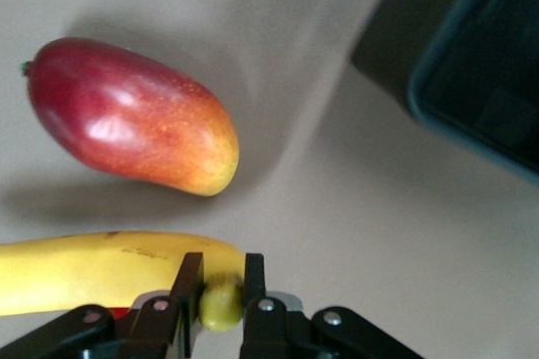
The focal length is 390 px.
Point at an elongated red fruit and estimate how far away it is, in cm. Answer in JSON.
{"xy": [130, 116], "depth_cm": 18.7}
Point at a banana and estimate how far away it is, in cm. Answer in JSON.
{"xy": [101, 268], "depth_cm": 16.1}
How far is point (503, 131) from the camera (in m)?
0.253
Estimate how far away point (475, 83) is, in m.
0.242
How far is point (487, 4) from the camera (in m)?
0.226
